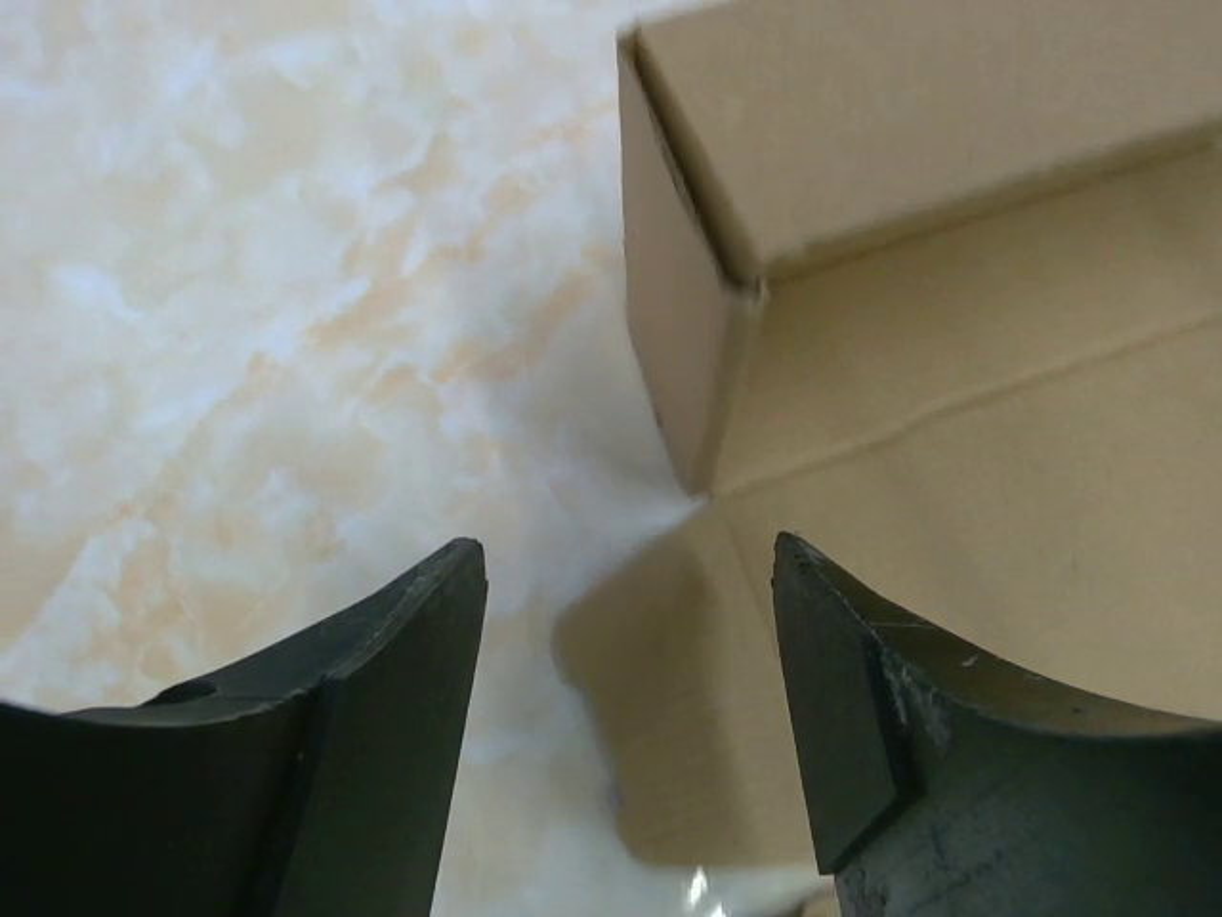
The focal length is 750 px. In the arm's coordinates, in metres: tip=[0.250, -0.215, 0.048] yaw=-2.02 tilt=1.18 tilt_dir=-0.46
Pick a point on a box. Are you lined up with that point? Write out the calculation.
Box: pixel (982, 247)
Where the gripper would land, going straight down: (622, 581)
Offset right in the image ≈ 0.100 m
Offset up in the image ≈ 0.092 m
Image right, in the arm's axes = (cos(yaw), sin(yaw)) = (cos(-2.02), sin(-2.02)) = (-0.434, -0.901)
Image up, in the arm's axes = (-sin(yaw), cos(yaw)) = (0.901, -0.434)
Move = offset right × image right + offset up × image up = 0.100 × (-0.434, -0.901) + 0.092 × (0.901, -0.434) = (0.039, -0.130) m
Goal = tip + move = (0.250, -0.215) + (0.039, -0.130) = (0.289, -0.345) m
Length of the move = √(0.039² + (-0.130)²) = 0.136 m
Lined up (within 0.02 m)? 0.136 ≥ 0.02, so no
